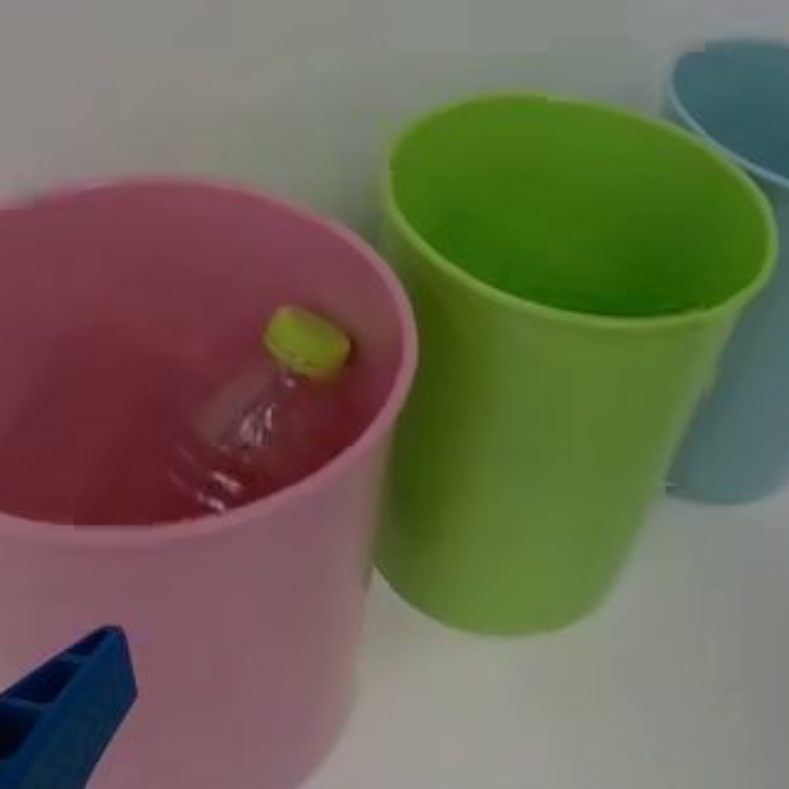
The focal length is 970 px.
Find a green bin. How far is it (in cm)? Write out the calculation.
Position in the image: (629, 272)
Edge pixels: (572, 619), (583, 101)
Span in the image = sqrt((583 - 572)^2 + (619 - 101)^2) = 518 px
True span ≈ 25.4 cm
Depth = focal length * true span / span in the image = 970 * 25.4 / 518 = 47.6 cm
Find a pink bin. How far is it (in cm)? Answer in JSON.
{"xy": [40, 348], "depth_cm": 37.3}
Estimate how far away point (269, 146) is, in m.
0.483
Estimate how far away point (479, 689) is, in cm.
46.0
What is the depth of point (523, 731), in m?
0.446
